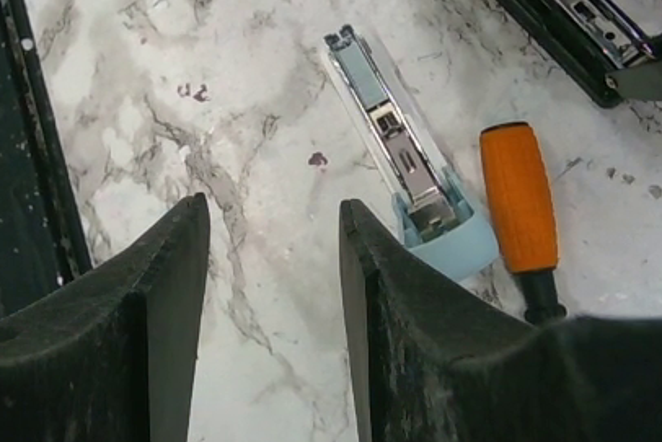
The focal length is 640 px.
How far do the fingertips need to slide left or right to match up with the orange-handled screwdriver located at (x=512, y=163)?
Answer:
right 3.9in
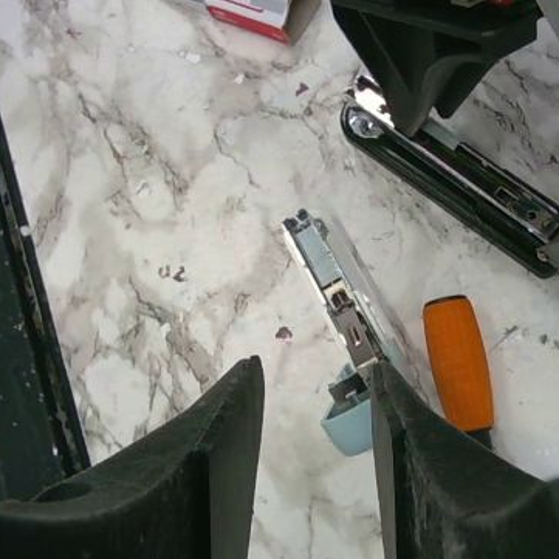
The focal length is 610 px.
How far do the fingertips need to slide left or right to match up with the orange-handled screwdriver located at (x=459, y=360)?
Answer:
right 2.5in
